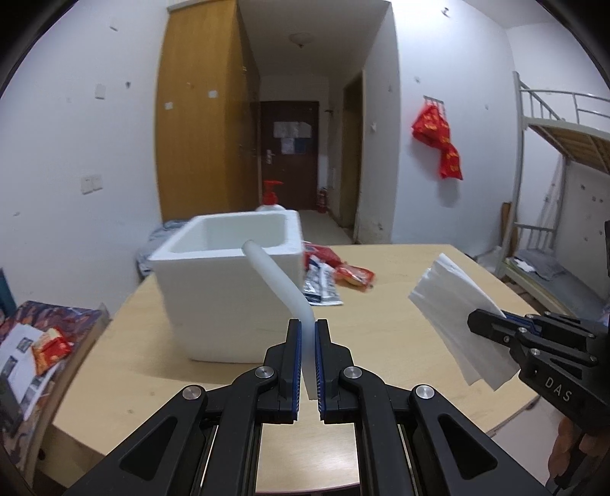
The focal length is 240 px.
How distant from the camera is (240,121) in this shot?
194.0cm

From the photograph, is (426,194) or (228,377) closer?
(228,377)

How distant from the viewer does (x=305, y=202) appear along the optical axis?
13.813 ft

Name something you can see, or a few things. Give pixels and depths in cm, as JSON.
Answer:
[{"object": "open white polystyrene foam box", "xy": [229, 282], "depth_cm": 23.4}, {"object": "round-edged light wooden table", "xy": [400, 324], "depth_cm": 36.7}, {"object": "white foam strip", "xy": [280, 284], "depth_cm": 12.8}]

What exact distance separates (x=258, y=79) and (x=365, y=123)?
7.504 feet

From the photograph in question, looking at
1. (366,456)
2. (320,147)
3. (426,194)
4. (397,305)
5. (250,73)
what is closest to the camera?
(366,456)

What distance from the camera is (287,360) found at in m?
0.087

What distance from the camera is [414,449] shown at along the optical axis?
0.053m

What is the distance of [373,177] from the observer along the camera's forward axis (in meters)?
2.050

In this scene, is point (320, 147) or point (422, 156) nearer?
point (422, 156)

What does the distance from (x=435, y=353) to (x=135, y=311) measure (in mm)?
553

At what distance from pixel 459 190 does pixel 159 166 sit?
8.133 ft

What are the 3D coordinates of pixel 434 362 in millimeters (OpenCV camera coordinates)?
(186, 141, 285)

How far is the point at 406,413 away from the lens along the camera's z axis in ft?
0.208

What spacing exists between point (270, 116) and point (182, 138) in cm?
268.4

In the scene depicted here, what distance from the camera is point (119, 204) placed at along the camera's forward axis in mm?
1039

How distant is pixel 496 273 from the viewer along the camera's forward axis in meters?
1.314

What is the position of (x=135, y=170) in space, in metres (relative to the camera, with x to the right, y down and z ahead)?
(-1.140, -0.636, 1.165)
